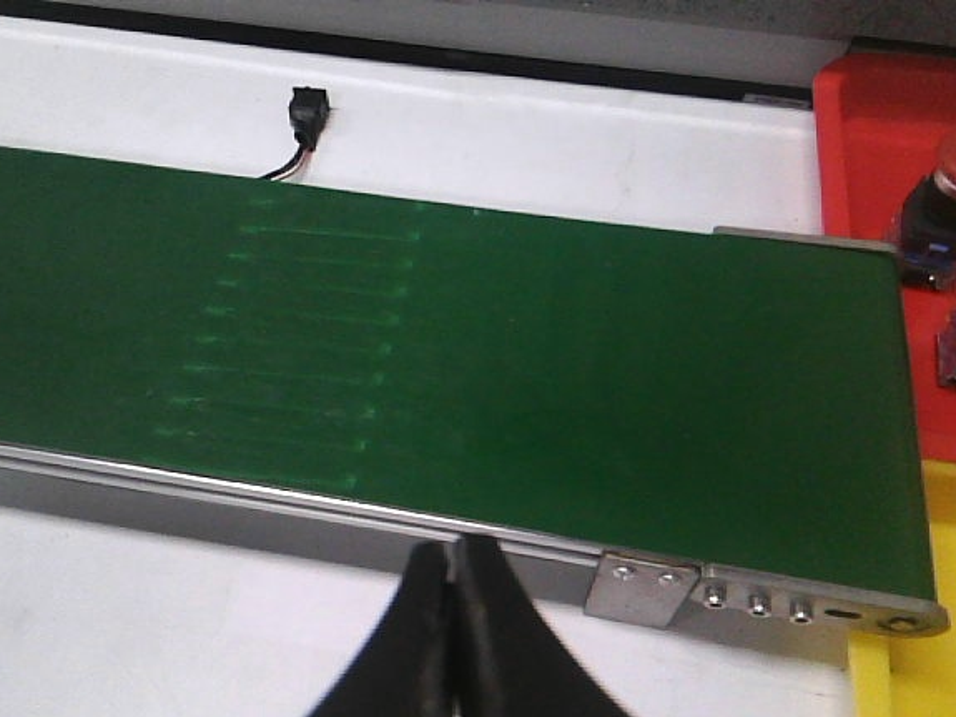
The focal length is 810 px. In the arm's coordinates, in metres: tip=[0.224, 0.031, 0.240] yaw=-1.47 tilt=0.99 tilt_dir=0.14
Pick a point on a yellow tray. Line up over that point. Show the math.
Yellow tray: pixel (926, 701)
Going straight down, the gripper lands: below the picture
Gap right in the picture ≈ 0.165 m
Gap up in the picture ≈ 0.039 m
Picture right, in the arm's axes = (cos(yaw), sin(yaw)) = (cos(-1.47), sin(-1.47)) = (0.101, -0.995)
Picture up, in the arm's axes = (-sin(yaw), cos(yaw)) = (0.995, 0.101)
Move = gap right × picture right + gap up × picture up = 0.165 × (0.101, -0.995) + 0.039 × (0.995, 0.101) = (0.055, -0.160) m
New position = tip + move = (0.224, 0.031) + (0.055, -0.160) = (0.279, -0.129) m
Distance to move = √(0.055² + (-0.160)²) = 0.169 m
Lined up already (within 0.02 m)? 0.169 ≥ 0.02, so no
